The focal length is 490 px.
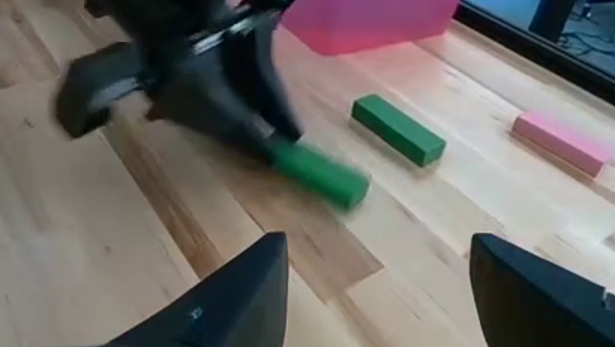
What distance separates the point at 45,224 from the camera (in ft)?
0.89

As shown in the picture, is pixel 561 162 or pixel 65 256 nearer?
pixel 65 256

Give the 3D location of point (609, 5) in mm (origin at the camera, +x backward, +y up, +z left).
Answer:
(-2972, 1080, -1943)

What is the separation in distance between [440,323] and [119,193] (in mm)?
194

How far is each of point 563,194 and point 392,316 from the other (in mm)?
171

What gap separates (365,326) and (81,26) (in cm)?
37.1

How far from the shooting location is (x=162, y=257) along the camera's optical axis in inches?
10.28

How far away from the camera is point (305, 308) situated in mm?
245

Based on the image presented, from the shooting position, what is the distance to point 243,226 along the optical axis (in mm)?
283

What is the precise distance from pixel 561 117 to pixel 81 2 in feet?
1.51

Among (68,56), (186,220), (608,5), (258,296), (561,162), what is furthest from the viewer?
(608,5)

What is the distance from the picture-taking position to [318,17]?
1.430ft

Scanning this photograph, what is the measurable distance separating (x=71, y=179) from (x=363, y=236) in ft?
0.58

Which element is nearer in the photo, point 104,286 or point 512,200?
point 104,286

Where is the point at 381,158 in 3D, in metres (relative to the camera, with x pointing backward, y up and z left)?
(-0.343, 0.011, -0.053)

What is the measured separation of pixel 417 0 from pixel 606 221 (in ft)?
0.87

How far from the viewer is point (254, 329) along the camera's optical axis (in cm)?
7.7

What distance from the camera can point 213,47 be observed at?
29.9 cm

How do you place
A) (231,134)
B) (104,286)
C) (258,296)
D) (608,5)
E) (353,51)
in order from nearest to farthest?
(258,296) → (104,286) → (231,134) → (353,51) → (608,5)

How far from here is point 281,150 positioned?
1.033ft

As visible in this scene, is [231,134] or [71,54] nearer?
[231,134]

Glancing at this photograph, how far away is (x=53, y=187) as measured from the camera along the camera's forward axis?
0.963 feet

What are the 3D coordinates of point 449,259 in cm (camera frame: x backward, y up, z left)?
(-27.8, -4.9, -8.2)
